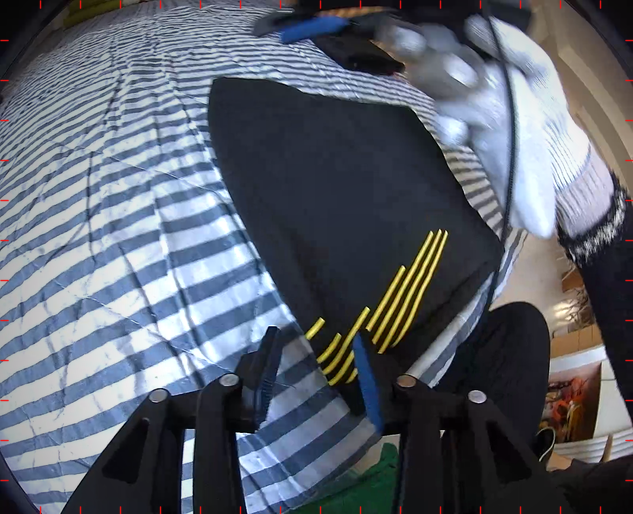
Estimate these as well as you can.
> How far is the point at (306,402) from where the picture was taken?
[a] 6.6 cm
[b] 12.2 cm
b
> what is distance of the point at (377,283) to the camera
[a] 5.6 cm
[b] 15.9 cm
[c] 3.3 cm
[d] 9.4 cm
b
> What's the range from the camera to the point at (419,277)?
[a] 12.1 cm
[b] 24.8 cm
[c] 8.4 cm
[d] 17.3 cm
d
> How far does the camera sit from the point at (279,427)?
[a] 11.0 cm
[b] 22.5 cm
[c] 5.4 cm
a
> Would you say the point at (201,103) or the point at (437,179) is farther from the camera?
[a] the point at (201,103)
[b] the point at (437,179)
b
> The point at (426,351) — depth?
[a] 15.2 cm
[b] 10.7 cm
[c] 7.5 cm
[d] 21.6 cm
a
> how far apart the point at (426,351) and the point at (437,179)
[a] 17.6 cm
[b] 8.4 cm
a
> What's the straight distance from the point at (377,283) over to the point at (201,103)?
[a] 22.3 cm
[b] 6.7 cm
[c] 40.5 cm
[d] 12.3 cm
a
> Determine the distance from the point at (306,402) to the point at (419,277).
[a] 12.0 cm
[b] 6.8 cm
a
